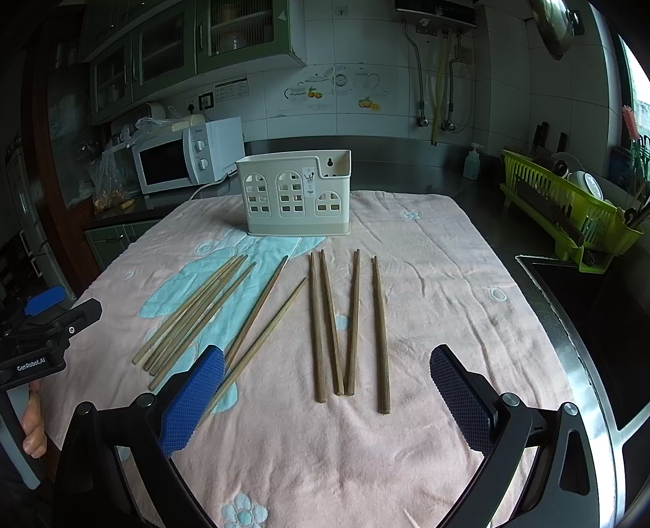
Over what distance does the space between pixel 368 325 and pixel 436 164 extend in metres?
1.069

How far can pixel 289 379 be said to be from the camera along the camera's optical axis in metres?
0.221

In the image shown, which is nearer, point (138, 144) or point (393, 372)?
point (393, 372)

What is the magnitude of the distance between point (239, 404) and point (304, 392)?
0.062 metres

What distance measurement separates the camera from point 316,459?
155mm

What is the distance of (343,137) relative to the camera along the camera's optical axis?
1.054 metres

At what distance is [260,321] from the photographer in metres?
0.285

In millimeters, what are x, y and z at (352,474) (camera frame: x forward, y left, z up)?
(142, -21, -159)

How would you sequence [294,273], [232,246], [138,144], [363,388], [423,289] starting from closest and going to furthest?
1. [363,388]
2. [423,289]
3. [294,273]
4. [232,246]
5. [138,144]

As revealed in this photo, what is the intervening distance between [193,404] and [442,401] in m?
0.207

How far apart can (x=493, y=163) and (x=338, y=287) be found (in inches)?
38.42

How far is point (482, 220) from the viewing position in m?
0.552

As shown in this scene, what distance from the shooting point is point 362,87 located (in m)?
0.921

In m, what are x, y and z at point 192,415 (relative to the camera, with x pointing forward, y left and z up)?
(0.070, 0.048, -0.054)

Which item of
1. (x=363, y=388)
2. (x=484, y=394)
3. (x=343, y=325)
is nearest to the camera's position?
(x=484, y=394)

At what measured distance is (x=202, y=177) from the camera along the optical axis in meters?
0.854

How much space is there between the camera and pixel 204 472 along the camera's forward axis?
137mm

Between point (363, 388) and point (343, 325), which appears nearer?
point (363, 388)

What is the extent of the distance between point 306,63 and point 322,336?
1136mm

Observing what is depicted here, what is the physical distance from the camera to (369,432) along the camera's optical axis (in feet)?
0.568

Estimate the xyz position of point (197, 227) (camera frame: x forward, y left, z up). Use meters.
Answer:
(0.522, 0.291, 0.087)

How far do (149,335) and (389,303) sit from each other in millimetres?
312
